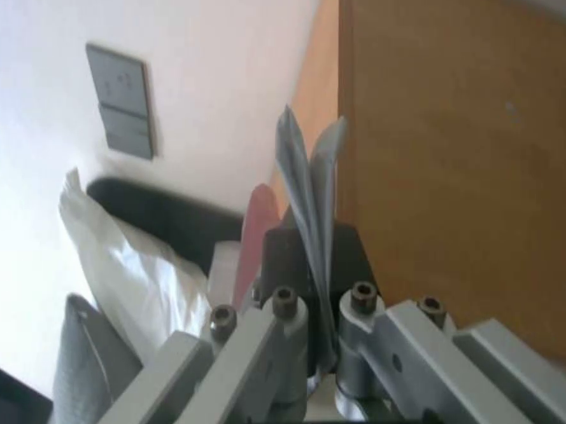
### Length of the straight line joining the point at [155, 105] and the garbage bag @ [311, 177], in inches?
19.4

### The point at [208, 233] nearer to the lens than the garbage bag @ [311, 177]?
No.

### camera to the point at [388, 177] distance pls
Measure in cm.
20.1

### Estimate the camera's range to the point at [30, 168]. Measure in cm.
66.0

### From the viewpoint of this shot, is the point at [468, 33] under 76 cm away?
Yes.

